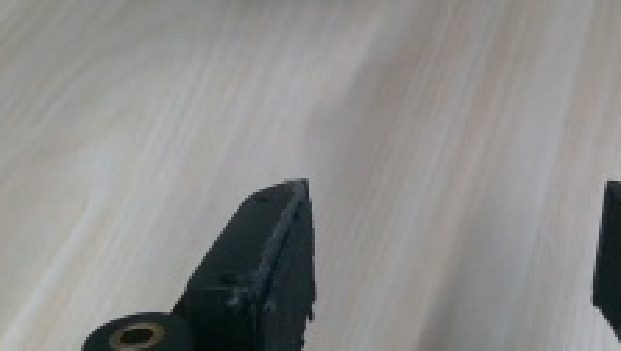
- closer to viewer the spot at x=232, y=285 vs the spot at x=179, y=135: the spot at x=232, y=285
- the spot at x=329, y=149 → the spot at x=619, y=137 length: 0.086 m
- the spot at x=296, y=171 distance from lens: 0.180 m
